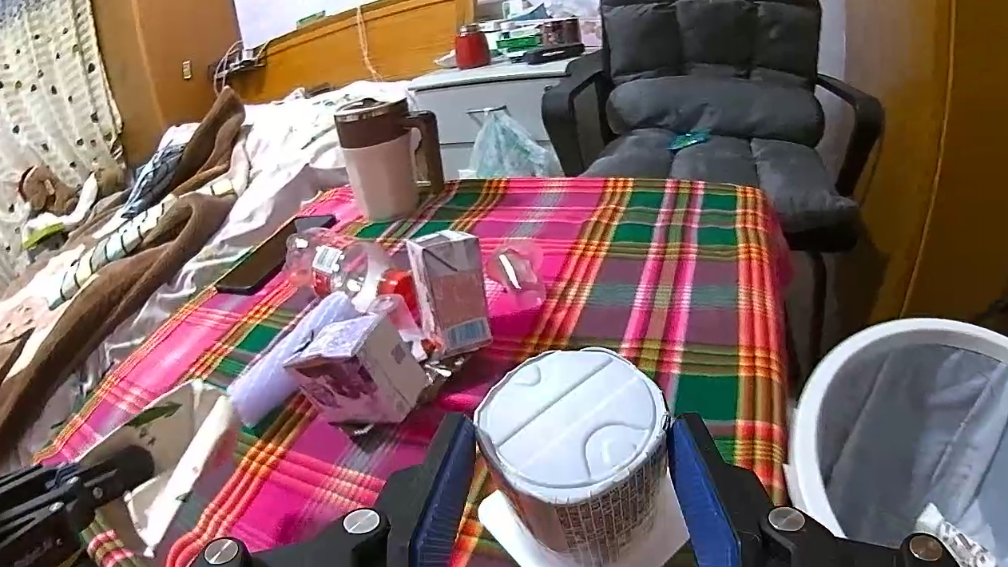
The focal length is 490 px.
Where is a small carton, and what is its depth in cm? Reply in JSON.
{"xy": [451, 295], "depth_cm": 29.2}
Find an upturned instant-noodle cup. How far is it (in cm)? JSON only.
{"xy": [571, 462], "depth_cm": 11.0}
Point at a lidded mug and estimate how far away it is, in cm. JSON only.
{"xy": [379, 159], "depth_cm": 48.4}
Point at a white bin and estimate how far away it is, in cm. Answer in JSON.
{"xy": [954, 478], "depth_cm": 28.3}
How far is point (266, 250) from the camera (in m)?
0.508
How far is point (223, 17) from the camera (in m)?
1.613
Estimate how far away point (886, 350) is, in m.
0.278
